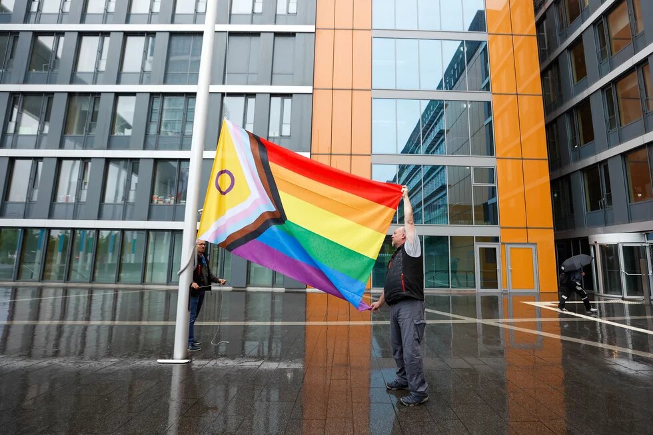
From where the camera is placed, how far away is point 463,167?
19.2 metres

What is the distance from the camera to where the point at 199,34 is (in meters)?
21.2

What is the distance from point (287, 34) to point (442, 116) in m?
10.8

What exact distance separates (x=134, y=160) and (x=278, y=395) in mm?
20210

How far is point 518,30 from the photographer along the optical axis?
20.5 metres

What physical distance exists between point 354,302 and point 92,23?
26.9 m

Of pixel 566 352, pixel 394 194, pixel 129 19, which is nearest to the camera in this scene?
pixel 394 194

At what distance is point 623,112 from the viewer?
17.5 metres

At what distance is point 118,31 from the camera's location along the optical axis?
21422mm

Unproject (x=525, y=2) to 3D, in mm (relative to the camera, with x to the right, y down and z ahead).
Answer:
(12433, -13453, 20734)

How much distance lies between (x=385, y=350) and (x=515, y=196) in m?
15.9

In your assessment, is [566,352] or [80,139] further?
[80,139]

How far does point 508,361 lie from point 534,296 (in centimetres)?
1274

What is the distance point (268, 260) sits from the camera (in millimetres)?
5305

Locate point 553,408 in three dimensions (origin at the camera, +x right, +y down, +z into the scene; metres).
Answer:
(2.75, 2.31, 4.02)

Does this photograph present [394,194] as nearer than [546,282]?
Yes

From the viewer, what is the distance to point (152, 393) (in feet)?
14.3

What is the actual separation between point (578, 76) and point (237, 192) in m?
24.7

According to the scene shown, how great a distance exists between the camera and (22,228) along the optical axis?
1964cm

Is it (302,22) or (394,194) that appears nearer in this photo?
(394,194)

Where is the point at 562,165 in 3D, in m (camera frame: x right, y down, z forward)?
(15.54, -3.43, 21.89)

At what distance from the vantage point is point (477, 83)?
65.9ft

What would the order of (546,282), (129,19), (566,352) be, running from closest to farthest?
1. (566,352)
2. (546,282)
3. (129,19)
